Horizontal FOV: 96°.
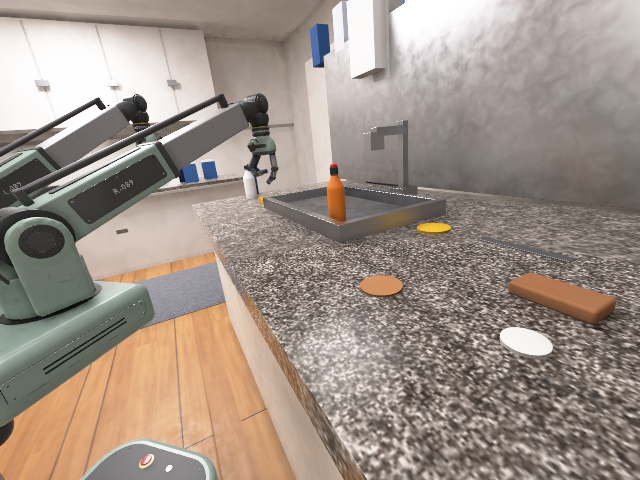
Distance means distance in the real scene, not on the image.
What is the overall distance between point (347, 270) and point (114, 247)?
11.812 feet

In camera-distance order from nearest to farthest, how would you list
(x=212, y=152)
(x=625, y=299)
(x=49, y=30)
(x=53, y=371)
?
(x=53, y=371) → (x=625, y=299) → (x=49, y=30) → (x=212, y=152)

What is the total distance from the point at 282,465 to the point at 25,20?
5076 mm

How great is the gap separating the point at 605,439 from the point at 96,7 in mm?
5008

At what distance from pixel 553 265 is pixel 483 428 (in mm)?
491

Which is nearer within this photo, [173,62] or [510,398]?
[510,398]

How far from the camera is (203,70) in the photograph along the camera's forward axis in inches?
162.70

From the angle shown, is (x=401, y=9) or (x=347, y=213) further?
(x=401, y=9)

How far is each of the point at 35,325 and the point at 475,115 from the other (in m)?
1.53

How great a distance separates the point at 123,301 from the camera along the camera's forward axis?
0.55 meters

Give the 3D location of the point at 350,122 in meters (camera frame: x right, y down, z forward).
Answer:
(0.216, -0.834, 2.037)

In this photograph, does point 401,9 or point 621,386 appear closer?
point 621,386

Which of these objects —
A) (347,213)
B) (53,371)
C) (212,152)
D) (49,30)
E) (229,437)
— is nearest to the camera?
(53,371)

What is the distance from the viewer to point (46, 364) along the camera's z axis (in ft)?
1.41

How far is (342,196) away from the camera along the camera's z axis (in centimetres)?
97.6

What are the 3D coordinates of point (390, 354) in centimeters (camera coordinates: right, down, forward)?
(10.4, 16.8, 42.2)

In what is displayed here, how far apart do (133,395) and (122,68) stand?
4031 millimetres

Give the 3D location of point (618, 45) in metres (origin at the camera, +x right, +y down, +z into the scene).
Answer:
(0.859, -0.560, 0.826)

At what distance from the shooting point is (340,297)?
0.59 metres

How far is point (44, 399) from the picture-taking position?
165.7 cm

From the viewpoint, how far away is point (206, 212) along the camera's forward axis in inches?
64.35

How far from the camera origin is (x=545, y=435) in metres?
0.29

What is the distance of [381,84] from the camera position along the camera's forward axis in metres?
1.69
